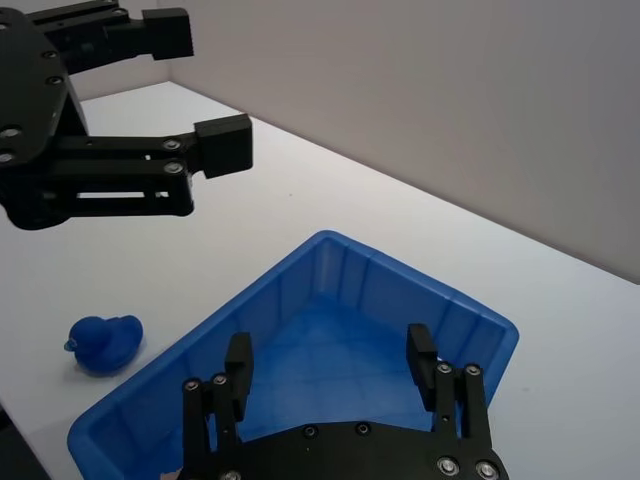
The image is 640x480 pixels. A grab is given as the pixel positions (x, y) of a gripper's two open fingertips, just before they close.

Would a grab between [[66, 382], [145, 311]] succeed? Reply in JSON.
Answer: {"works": true}

